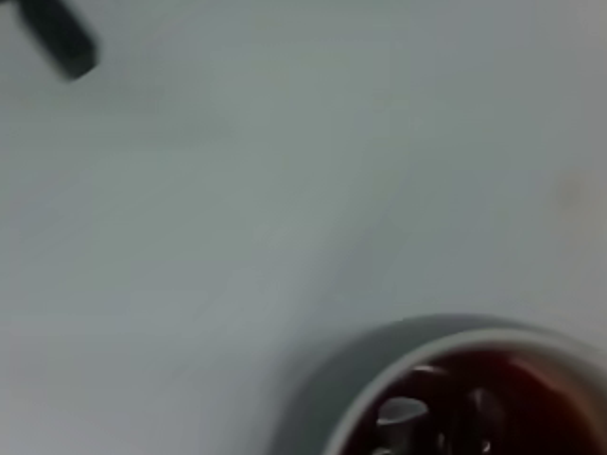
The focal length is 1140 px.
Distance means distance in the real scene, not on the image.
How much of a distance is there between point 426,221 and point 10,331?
0.12m

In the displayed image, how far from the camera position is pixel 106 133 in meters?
0.32

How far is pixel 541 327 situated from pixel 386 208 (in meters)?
0.05

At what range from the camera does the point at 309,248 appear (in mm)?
315

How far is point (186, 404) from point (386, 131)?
3.67 inches

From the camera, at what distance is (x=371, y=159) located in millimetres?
320

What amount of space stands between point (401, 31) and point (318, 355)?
95 millimetres

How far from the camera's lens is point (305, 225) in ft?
1.04

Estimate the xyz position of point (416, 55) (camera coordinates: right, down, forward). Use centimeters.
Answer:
(3.2, -4.9, 32.5)

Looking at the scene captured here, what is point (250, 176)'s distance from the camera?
31.7cm

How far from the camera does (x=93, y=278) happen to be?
31.0cm

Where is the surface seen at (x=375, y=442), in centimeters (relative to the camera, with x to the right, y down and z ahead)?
(1.7, 5.2, 28.4)

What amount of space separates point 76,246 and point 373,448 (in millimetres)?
96

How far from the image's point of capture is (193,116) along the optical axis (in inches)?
12.52

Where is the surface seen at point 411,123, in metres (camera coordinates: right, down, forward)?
(0.030, -0.029, 0.323)

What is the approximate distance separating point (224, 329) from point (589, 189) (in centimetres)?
10.9

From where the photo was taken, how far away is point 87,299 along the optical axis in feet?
1.01

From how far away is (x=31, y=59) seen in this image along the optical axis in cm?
31.7
